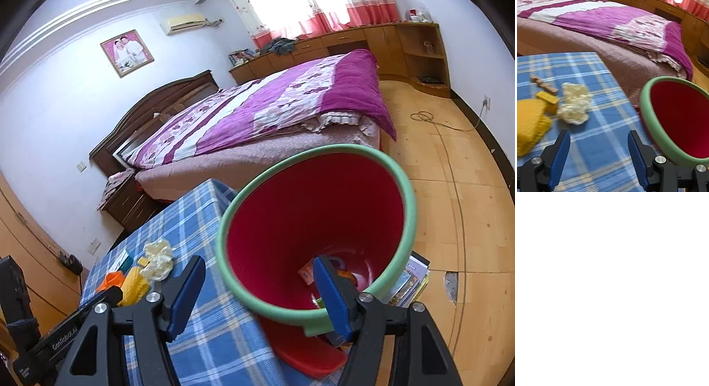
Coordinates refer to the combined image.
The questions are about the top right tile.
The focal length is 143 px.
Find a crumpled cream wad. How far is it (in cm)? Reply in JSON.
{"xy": [574, 103], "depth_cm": 21.8}
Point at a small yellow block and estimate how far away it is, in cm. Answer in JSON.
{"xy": [548, 101], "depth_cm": 22.3}
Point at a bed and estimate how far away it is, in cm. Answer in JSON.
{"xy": [602, 20], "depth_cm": 82.7}
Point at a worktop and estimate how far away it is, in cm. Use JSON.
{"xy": [579, 165], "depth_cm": 18.4}
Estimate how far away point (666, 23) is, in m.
1.294
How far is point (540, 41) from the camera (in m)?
0.839
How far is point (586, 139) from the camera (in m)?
0.217
